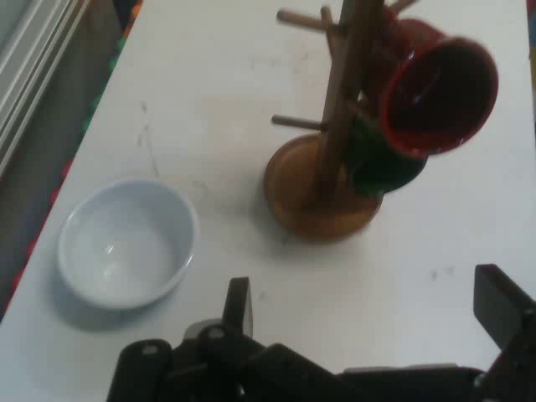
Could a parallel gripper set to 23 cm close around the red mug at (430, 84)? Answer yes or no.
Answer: Yes.
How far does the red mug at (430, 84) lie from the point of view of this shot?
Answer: 45.2 cm.
